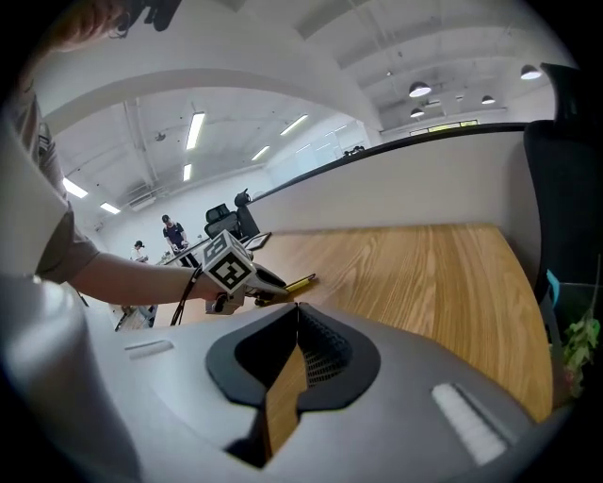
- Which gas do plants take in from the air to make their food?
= Carbon dioxide
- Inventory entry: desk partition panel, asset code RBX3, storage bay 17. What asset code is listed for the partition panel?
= Asset code RBX3
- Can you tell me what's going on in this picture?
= In a bright white office, someone's arm reaches over a wood-grain desk beside a cube with black-and-white markers and a yellow object, with other people in the background.
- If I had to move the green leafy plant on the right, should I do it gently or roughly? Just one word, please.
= Gently
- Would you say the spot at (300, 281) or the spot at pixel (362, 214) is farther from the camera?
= spot at pixel (362, 214)
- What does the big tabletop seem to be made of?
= It seems to be made of wood or a wood-look laminate.
